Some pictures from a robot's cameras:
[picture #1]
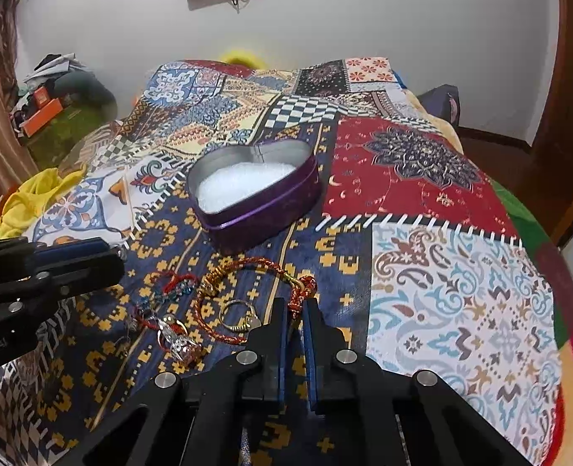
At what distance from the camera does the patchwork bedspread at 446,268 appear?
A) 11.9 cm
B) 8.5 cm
A)
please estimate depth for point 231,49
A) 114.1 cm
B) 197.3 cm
A)
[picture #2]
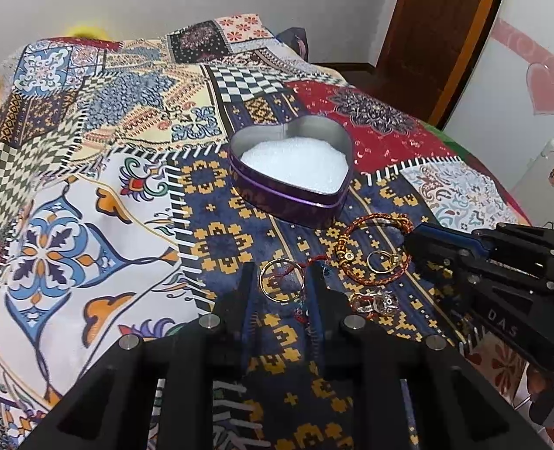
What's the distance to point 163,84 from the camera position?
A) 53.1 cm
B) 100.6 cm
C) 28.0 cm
C)
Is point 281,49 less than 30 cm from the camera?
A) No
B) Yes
A)
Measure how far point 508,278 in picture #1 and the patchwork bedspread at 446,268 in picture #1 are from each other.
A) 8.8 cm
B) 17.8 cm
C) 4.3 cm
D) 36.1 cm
C)
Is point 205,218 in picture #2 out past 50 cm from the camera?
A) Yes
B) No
B)
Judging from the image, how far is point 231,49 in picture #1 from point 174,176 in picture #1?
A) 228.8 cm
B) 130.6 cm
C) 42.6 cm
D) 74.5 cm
B)
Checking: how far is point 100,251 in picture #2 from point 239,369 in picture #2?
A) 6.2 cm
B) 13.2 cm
B)
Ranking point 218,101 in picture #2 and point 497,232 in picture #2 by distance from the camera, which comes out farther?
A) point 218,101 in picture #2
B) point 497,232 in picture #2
A)
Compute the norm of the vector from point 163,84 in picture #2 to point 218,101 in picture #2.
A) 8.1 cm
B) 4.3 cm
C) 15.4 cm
A)
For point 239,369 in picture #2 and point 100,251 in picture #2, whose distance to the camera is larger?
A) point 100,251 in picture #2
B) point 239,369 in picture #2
A)
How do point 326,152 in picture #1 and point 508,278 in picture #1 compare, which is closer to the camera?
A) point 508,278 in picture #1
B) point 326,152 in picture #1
A)
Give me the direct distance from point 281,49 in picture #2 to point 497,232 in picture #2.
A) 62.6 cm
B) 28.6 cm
A)
